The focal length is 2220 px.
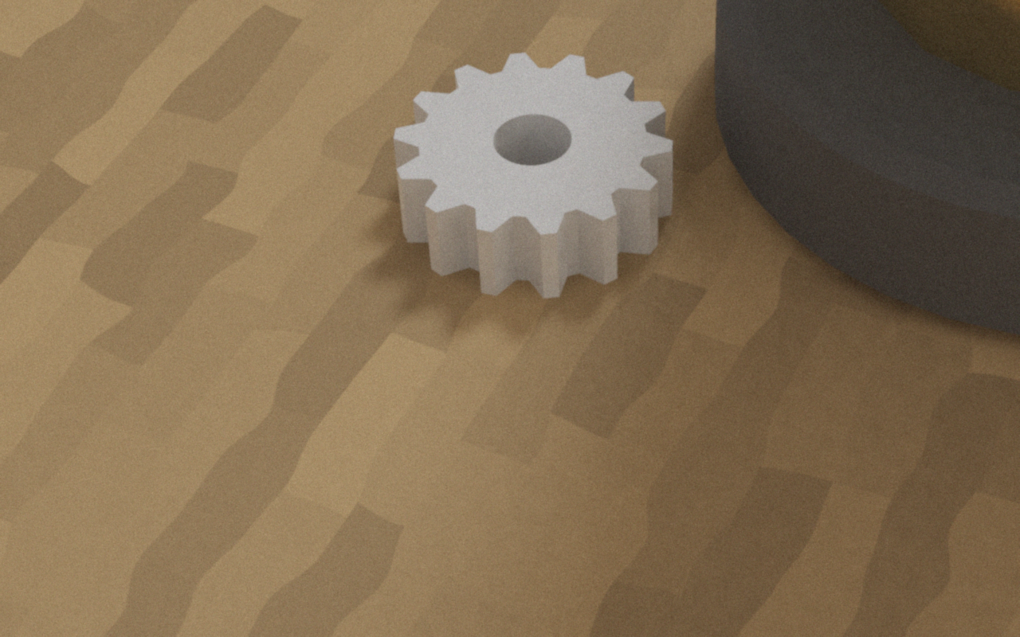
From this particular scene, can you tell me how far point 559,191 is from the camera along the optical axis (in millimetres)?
409

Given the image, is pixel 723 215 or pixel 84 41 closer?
pixel 723 215

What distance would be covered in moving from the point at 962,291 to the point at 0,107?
201mm

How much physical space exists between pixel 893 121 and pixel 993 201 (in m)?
0.02

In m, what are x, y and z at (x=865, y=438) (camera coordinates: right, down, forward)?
(0.062, 0.021, 0.385)

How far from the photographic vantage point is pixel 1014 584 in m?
0.36

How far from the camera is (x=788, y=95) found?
0.40 metres

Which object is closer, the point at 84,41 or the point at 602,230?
the point at 602,230

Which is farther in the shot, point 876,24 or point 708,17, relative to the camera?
point 708,17

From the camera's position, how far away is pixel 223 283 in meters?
0.42

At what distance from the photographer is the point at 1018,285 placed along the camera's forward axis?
387 mm

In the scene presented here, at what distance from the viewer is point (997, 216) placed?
1.240 feet

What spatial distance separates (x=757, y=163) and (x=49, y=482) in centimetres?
14.3

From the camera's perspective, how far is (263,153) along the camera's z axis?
44.6 cm

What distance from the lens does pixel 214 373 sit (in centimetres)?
40.3

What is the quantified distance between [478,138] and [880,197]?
3.10 inches

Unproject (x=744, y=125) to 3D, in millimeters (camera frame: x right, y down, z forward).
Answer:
(44, -36, 418)
